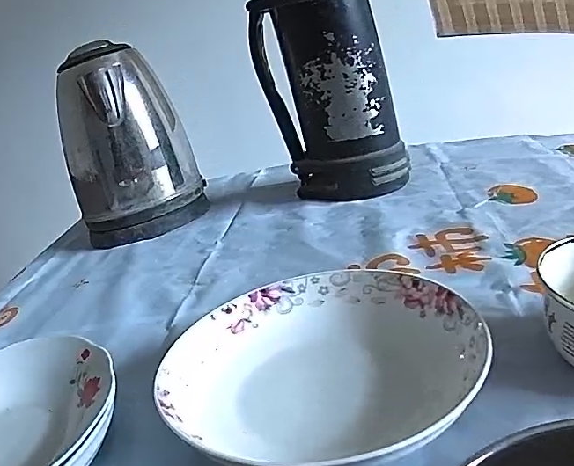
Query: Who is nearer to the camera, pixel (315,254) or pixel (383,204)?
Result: pixel (315,254)
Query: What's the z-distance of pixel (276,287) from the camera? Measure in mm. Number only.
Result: 348
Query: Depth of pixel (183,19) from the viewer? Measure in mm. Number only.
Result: 1799
